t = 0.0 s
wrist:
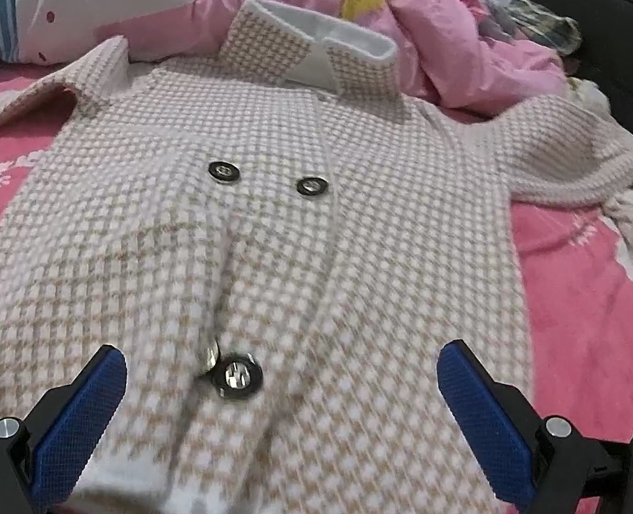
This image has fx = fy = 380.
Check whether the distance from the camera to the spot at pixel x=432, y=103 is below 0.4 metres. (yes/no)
no
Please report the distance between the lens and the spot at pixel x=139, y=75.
0.475 metres
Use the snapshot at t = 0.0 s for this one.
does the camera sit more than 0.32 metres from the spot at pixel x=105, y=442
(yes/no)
no
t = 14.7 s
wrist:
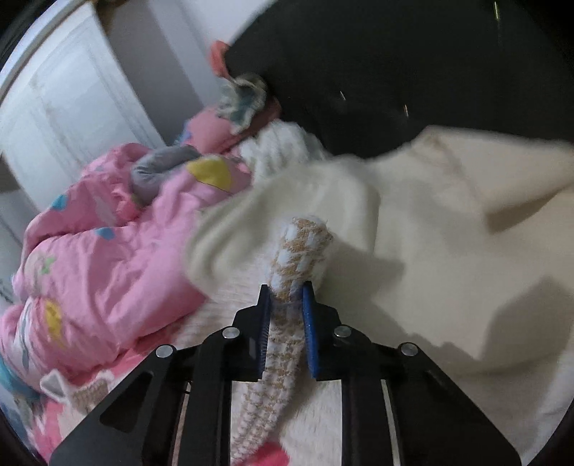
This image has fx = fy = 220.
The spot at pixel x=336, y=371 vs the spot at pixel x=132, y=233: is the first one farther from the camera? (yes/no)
no
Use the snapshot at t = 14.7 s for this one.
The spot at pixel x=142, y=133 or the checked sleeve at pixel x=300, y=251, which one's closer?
the checked sleeve at pixel x=300, y=251
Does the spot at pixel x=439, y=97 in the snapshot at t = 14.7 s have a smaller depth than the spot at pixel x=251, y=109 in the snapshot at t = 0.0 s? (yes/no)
yes
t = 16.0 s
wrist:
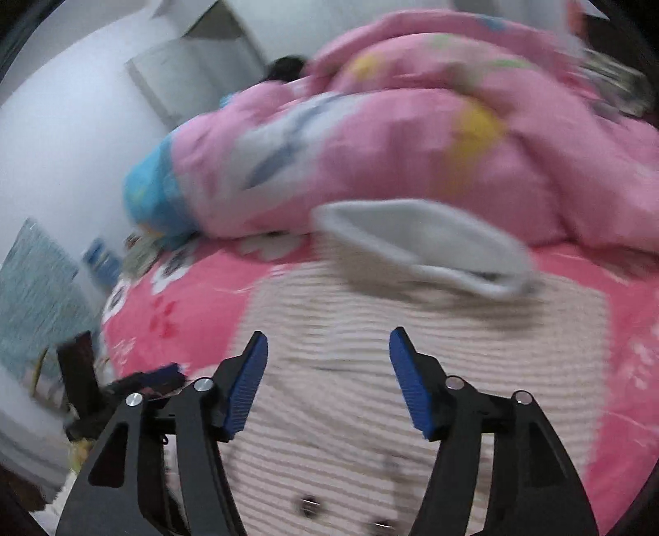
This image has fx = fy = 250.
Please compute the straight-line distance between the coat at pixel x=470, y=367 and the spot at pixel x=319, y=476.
0.176 metres
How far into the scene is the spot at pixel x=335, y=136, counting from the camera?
0.303 metres
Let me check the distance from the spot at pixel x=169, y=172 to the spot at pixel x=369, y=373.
0.624 metres
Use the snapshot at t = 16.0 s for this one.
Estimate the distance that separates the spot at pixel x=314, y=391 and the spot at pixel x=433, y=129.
0.316 metres
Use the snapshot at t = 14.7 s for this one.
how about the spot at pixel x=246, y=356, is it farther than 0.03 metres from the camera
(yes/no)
yes
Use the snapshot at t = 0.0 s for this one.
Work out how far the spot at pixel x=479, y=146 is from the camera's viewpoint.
0.436 metres
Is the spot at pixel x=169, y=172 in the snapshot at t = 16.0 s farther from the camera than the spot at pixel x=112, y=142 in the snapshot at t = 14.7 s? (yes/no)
no
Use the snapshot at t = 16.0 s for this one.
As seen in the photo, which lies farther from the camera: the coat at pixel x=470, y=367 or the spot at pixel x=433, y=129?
the spot at pixel x=433, y=129
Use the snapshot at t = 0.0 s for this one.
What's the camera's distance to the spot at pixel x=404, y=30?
0.497 metres
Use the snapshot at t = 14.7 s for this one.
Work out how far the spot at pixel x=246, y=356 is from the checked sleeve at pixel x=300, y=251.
0.065 metres
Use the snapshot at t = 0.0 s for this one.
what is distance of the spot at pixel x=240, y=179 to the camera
0.317 metres
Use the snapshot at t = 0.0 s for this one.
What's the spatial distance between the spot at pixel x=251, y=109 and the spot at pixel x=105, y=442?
0.389 metres
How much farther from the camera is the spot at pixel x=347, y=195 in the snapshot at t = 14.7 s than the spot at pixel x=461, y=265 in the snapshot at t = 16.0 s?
0.032 metres
